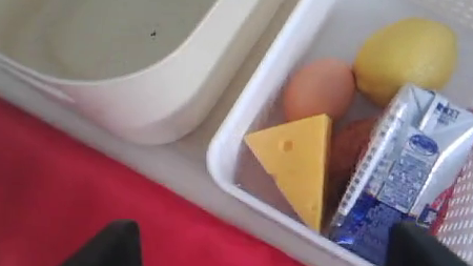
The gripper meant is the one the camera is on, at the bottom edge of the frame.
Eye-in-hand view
Prompt: Is the lemon still farther away than 0.4m along the line the tool tip is pointing?
Response: No.

Prompt: In 3D, how far are the fingertips from the blue milk carton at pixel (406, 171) in metres?
Response: 0.173m.

Prompt: From the fingertips, how far forward (along the gripper axis) is the egg in metres?
Response: 0.212m.

Prompt: L/R offset to the egg from the tips in metres?
Response: 0.037m right.

